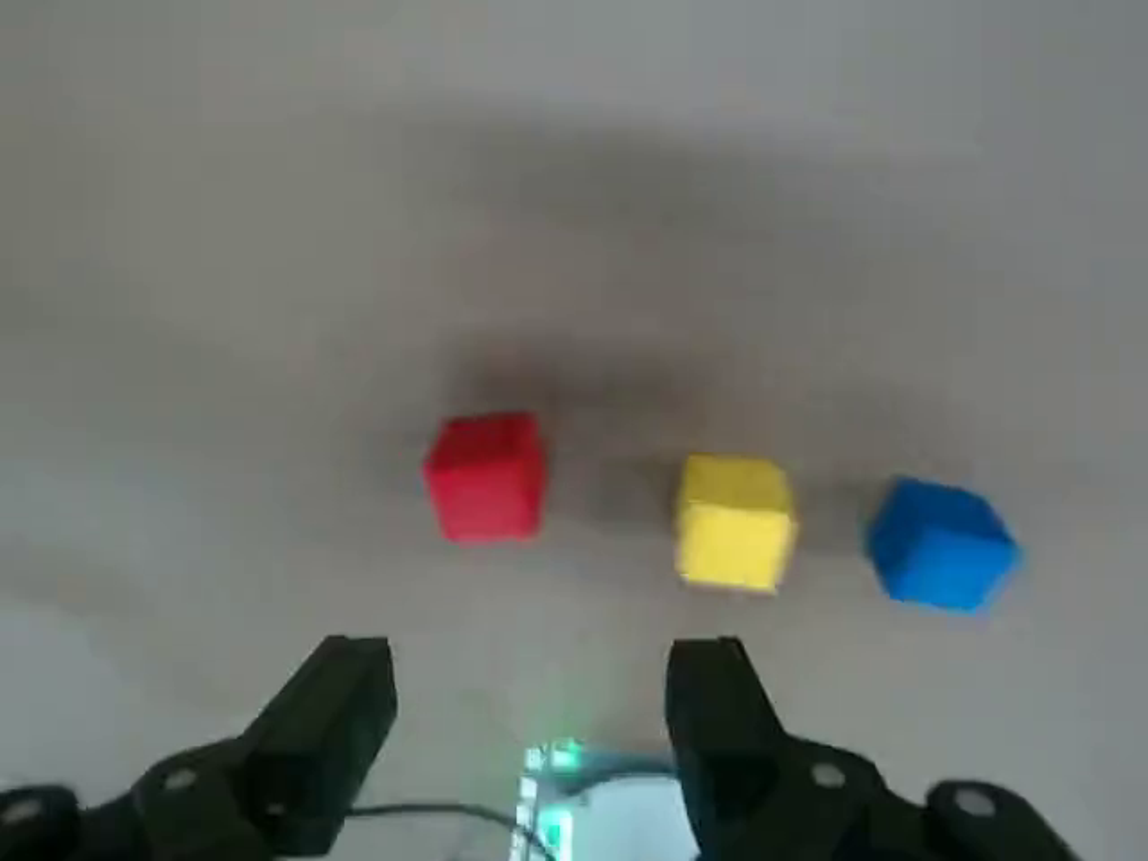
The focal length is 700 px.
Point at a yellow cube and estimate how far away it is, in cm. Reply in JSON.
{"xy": [732, 521], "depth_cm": 34.2}
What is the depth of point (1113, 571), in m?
0.409
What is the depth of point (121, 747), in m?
0.579
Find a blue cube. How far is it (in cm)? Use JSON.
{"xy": [940, 544], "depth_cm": 34.3}
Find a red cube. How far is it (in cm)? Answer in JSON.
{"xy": [487, 476], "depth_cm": 33.6}
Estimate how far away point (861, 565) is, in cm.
41.9
